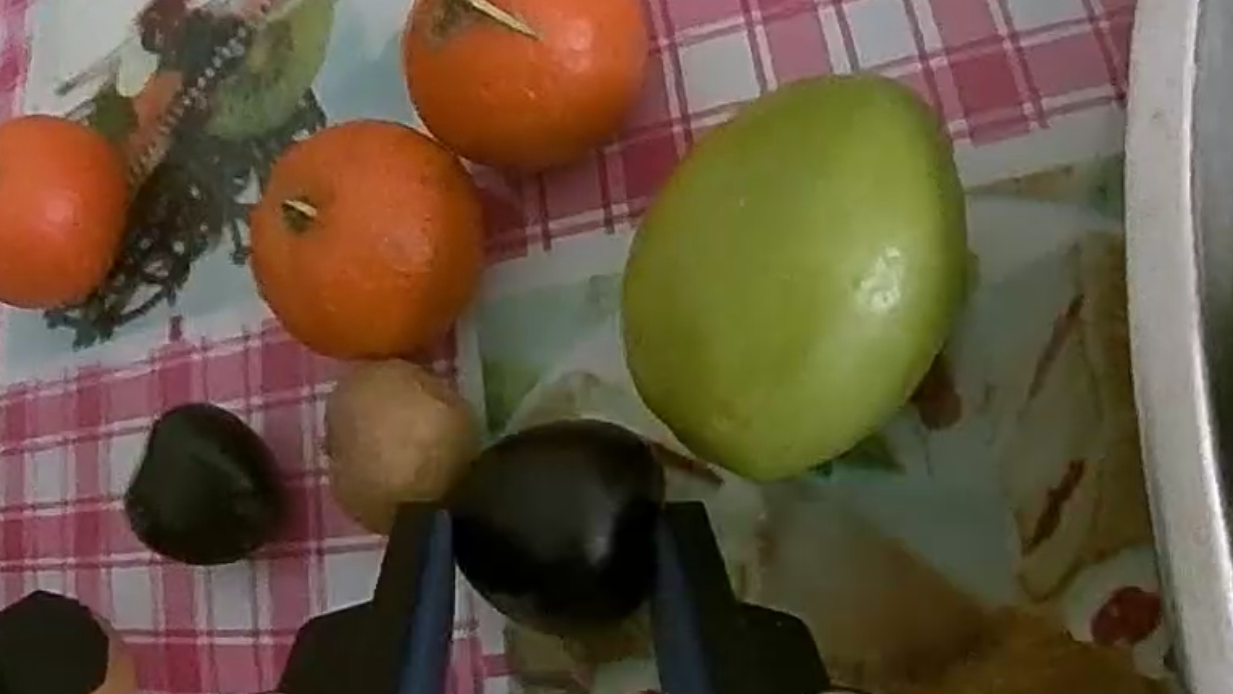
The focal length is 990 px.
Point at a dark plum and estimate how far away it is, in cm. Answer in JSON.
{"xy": [559, 520], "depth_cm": 11.7}
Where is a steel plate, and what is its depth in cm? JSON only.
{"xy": [1188, 137], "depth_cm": 8.9}
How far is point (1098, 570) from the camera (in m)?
0.110
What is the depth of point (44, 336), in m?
0.202
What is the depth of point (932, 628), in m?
0.117
